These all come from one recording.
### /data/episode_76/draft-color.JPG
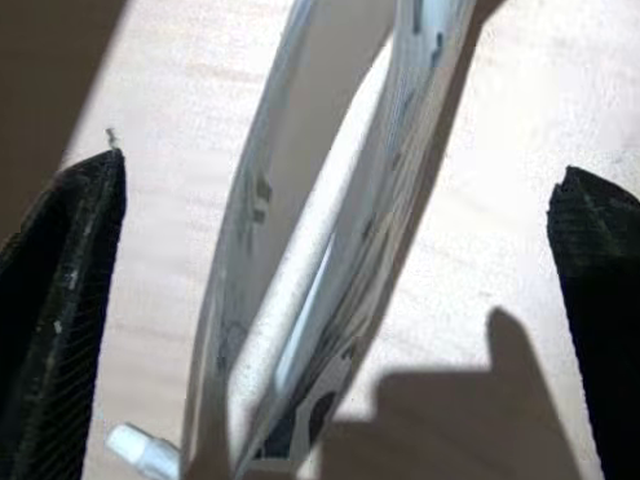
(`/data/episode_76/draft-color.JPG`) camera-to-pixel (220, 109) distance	29 centimetres
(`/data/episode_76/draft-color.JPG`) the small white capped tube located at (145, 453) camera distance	27 centimetres
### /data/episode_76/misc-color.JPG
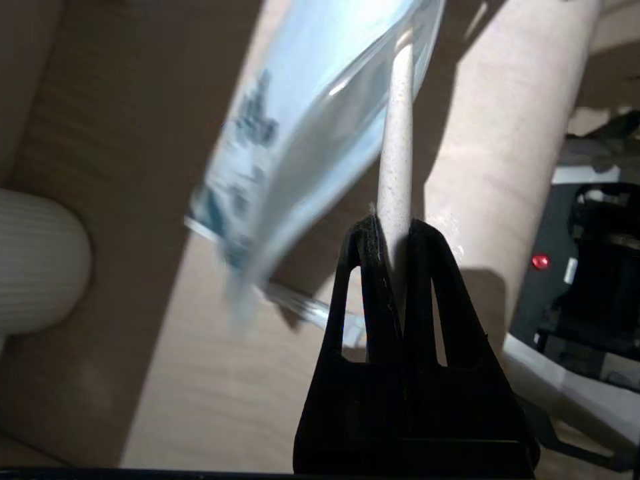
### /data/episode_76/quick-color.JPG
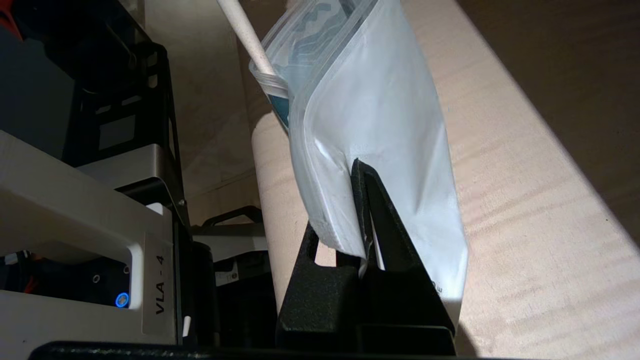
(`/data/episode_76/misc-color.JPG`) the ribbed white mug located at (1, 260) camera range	24 centimetres
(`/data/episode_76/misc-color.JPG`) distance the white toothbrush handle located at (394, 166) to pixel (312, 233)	15 centimetres
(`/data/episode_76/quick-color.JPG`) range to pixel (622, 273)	17 centimetres
